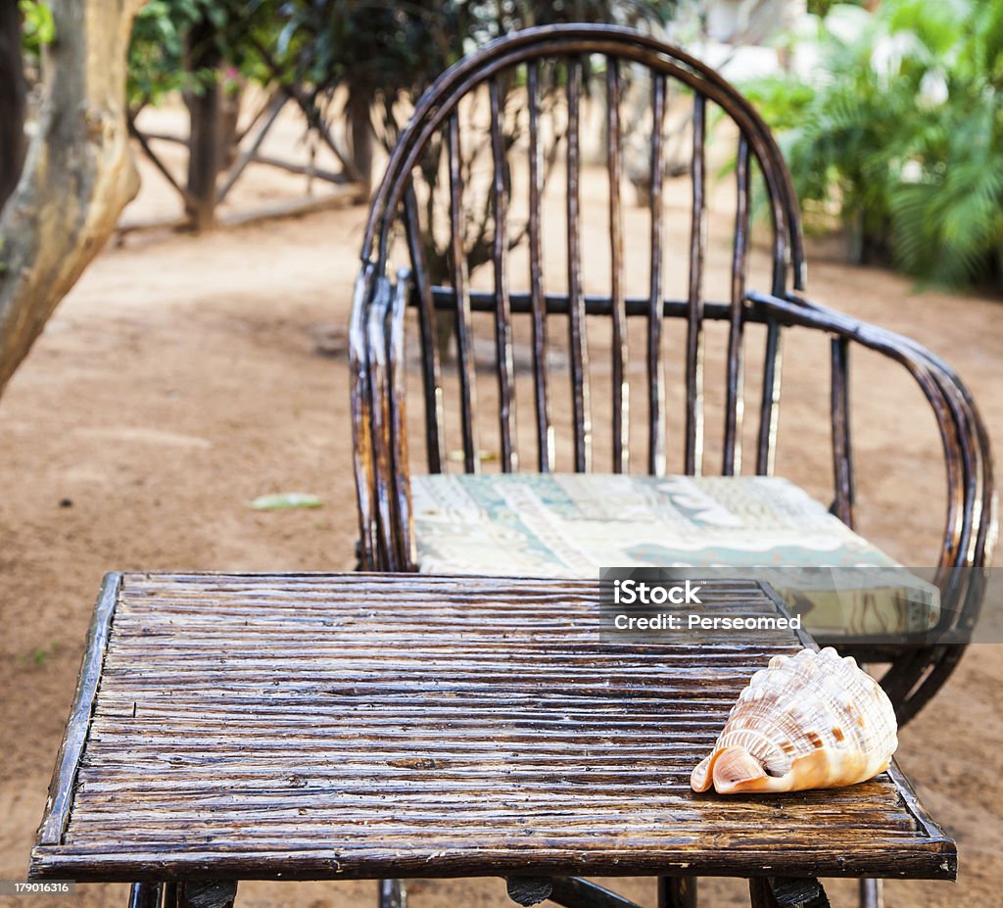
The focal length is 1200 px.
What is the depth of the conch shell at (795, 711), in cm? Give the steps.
Edges: (695, 766), (889, 766)
Actual span ≈ 14.6 cm
Span in pixels = 889 - 695 = 194 px
Depth = focal length · actual span / span in pixels = 1200 · 14.6 / 194 = 90.3 cm
